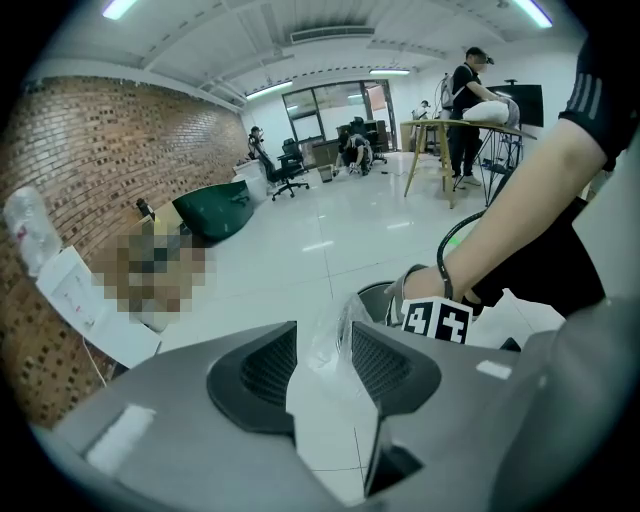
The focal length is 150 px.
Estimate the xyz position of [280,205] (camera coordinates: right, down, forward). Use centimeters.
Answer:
(-60.7, -66.7, 211.7)

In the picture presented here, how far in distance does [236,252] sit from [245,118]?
457.8 cm

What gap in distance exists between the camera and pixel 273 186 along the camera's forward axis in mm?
2975

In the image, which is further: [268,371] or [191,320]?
[191,320]

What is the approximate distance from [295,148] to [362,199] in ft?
11.17

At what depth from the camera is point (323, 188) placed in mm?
2263

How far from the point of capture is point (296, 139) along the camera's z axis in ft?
12.48

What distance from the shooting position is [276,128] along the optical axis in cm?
357.4

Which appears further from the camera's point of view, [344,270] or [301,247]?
[301,247]

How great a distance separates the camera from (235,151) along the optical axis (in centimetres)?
288.3

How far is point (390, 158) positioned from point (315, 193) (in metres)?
2.72

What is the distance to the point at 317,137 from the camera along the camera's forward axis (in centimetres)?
380.0

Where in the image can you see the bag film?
(330, 334)

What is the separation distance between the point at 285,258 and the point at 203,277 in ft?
2.67

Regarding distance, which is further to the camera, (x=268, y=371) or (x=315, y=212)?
(x=315, y=212)

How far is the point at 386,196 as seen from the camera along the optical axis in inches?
59.55

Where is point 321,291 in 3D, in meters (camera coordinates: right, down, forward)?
(-0.003, 0.208, 0.760)

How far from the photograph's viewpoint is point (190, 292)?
3.286 feet
